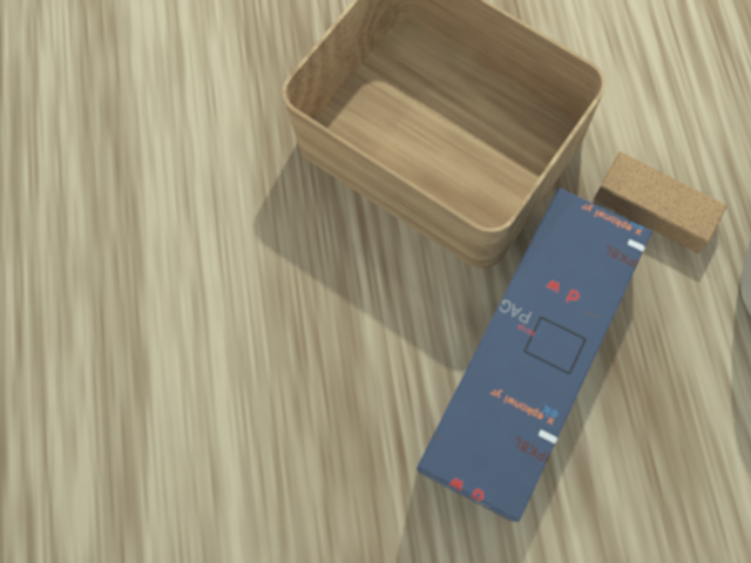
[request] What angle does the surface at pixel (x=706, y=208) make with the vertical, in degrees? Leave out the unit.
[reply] 90
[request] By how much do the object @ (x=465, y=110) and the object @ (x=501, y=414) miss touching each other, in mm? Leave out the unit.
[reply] 6
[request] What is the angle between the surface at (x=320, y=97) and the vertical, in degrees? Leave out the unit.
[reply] 0
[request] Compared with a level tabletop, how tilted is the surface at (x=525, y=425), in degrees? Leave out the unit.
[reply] 0
